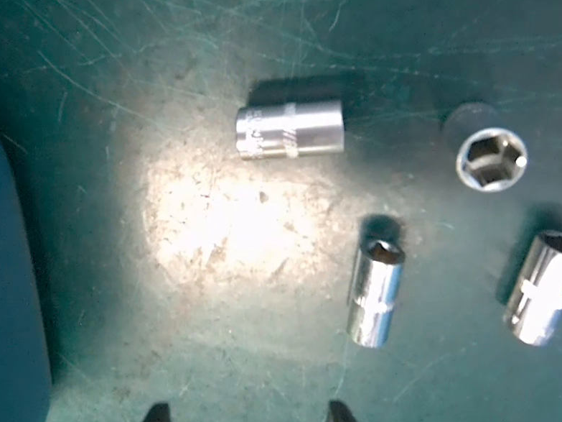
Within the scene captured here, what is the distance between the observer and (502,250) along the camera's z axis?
0.447ft

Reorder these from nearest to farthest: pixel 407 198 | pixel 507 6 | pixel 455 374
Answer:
pixel 507 6, pixel 407 198, pixel 455 374

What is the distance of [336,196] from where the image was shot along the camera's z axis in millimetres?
133

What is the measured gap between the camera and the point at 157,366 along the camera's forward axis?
165mm

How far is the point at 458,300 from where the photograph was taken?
0.471ft

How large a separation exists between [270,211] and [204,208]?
0.062ft

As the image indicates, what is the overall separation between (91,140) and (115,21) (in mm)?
32

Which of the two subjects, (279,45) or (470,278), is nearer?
(279,45)

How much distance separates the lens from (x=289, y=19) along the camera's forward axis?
11.5cm

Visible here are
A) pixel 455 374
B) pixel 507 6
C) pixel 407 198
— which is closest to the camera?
pixel 507 6

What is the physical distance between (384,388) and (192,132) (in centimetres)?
9.6

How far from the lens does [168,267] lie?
0.485 ft

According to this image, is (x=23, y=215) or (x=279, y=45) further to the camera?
(x=23, y=215)

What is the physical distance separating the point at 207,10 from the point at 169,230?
0.197 feet

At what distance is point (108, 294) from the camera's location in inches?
6.07

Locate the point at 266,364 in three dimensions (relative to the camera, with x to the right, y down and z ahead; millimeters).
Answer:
(-6, 45, 160)

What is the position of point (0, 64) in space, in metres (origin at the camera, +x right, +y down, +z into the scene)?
(-0.078, -0.038, 0.124)

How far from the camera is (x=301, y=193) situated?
0.439 ft

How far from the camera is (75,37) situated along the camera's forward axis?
0.393ft

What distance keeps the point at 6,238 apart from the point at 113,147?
3.8 cm

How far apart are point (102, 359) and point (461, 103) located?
0.446 feet

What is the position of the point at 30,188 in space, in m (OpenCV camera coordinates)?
(-0.077, -0.007, 0.140)

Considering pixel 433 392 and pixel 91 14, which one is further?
pixel 433 392
